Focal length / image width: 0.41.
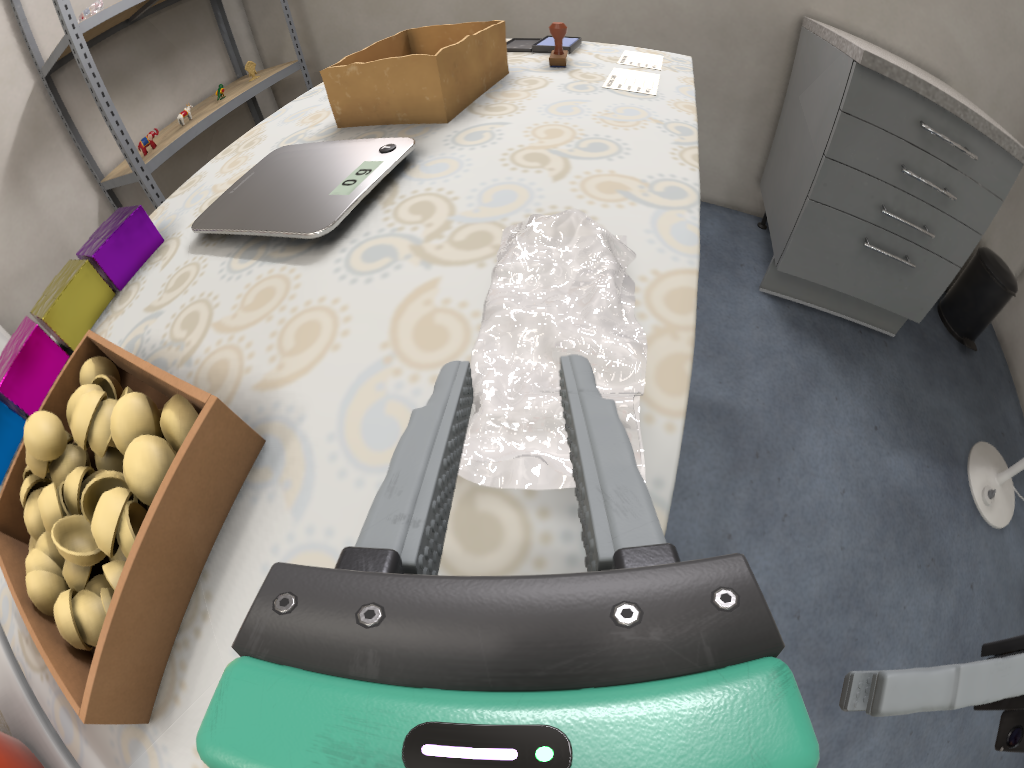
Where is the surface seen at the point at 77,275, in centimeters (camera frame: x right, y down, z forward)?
(-46.7, -11.7, 27.2)

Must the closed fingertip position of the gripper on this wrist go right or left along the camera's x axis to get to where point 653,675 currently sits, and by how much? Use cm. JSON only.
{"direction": "right", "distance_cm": 1.6}

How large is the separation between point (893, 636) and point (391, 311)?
129.8 cm

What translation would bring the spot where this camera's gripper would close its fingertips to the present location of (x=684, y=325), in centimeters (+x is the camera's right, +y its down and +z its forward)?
(10.3, -3.3, 7.4)

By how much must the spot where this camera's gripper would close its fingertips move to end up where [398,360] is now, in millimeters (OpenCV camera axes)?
(-68, -11, 74)

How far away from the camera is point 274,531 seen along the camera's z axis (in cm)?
18.9

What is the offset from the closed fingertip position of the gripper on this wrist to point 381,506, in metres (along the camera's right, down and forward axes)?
(-0.031, 0.030, -0.078)

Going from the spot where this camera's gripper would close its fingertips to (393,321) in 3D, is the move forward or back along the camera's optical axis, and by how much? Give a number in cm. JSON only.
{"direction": "forward", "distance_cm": 9.1}

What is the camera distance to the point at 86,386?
197mm

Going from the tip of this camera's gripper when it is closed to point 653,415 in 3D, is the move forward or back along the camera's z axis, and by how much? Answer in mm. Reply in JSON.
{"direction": "forward", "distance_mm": 43}

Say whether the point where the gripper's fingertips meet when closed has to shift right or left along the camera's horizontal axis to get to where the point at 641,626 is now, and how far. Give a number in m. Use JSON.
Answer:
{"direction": "right", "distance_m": 0.016}

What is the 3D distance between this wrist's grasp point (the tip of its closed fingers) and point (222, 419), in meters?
0.152

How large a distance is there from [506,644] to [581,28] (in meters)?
1.672

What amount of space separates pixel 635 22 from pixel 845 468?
1536mm

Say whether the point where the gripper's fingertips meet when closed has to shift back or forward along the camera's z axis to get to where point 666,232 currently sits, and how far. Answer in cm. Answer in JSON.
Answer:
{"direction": "forward", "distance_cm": 12.3}

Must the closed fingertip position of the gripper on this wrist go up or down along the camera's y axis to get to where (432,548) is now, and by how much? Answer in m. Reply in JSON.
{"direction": "down", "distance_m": 0.039}

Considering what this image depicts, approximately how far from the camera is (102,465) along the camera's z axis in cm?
19.3

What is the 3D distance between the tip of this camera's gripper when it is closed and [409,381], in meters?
0.088

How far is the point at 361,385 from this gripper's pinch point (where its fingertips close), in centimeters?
11.1

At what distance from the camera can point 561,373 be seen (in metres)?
0.156
